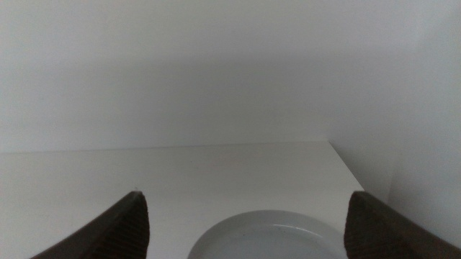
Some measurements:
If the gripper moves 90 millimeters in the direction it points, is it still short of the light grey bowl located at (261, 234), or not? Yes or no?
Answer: yes
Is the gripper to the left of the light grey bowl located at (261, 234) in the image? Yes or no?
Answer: yes
